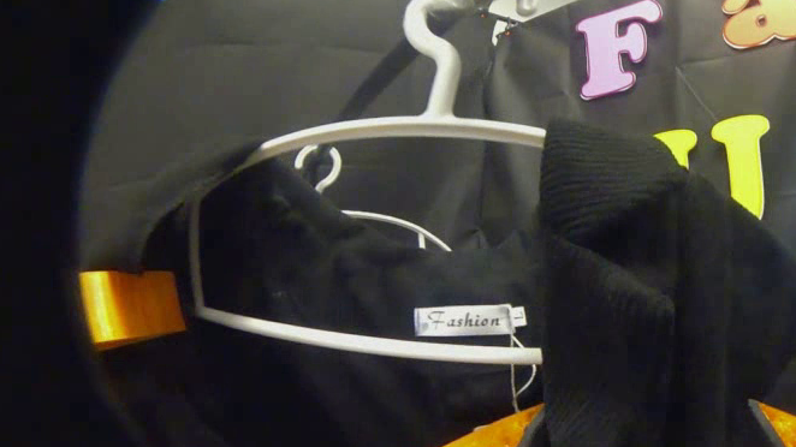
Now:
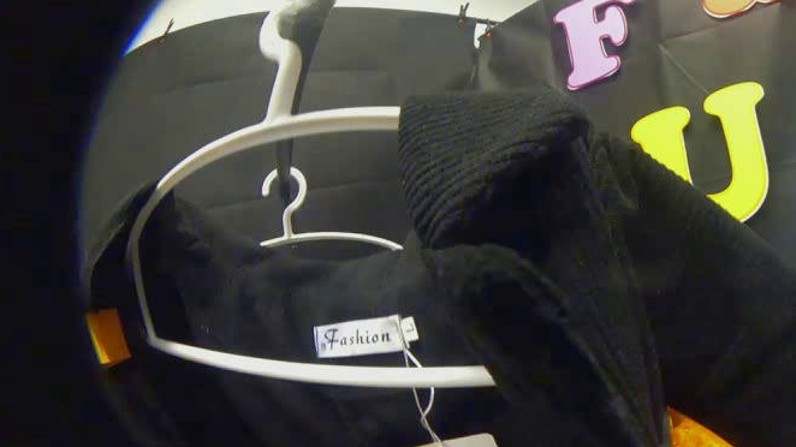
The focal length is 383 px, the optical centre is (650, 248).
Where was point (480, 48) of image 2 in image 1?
[497, 46]
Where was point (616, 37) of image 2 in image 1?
[635, 54]
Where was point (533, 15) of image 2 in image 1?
[555, 20]
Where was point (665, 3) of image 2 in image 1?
[687, 26]
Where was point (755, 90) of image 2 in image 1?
[762, 123]
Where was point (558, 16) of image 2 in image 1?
[581, 25]
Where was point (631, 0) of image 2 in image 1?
[655, 19]
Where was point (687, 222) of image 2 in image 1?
[746, 250]
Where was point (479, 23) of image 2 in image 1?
[499, 20]
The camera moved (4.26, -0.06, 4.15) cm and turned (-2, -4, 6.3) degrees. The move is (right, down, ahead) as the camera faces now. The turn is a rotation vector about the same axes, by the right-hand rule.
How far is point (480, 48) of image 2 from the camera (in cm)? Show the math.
In image 1: (497, 46)
Lens distortion: too large to triangulate
Estimated depth: about 105.3 cm
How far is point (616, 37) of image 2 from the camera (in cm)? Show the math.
In image 1: (635, 54)
Lens distortion: too large to triangulate
Estimated depth: about 83.8 cm
